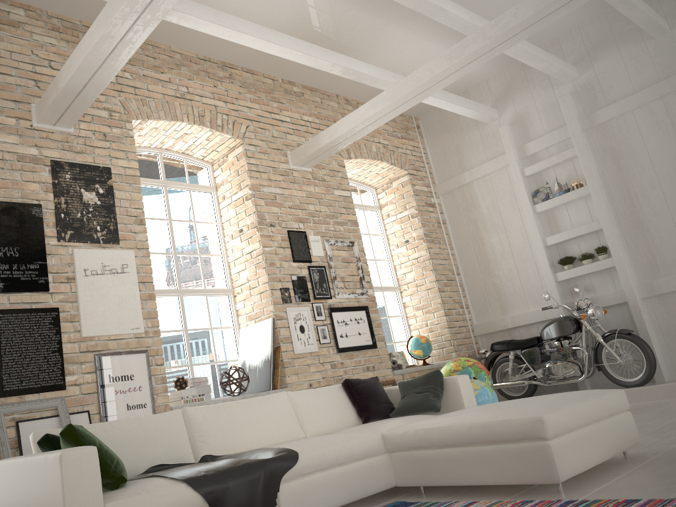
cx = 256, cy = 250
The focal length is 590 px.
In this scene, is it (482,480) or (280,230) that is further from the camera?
(280,230)

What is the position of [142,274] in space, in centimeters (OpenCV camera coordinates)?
(-108, 23, 553)

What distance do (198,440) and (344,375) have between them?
325 cm

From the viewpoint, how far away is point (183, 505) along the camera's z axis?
281cm

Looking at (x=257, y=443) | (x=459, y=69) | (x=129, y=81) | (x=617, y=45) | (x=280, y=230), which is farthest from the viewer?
(x=617, y=45)

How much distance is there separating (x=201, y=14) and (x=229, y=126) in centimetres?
172

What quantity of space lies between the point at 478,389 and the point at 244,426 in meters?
2.93

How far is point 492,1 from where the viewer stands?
6.93 meters

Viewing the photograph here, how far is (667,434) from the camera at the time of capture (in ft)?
14.2

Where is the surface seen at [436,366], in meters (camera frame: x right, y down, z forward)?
(2.40, 1.55, 7.84)

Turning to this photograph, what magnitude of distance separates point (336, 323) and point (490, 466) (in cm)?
372

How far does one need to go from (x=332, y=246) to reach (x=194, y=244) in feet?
5.67

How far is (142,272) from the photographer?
554 centimetres

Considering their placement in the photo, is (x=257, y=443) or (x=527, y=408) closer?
(x=527, y=408)

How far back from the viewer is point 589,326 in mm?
7082

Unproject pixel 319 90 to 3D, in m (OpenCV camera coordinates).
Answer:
(0.88, -2.23, 8.20)

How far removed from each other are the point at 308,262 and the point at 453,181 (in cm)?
343

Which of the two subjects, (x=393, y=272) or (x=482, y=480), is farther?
(x=393, y=272)

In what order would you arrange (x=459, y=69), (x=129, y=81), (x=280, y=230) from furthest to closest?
(x=280, y=230)
(x=129, y=81)
(x=459, y=69)

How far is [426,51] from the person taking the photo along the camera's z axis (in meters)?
7.73

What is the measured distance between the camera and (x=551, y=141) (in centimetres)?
793

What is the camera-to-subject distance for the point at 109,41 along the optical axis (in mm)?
4393

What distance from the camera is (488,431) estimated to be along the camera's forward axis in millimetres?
3255
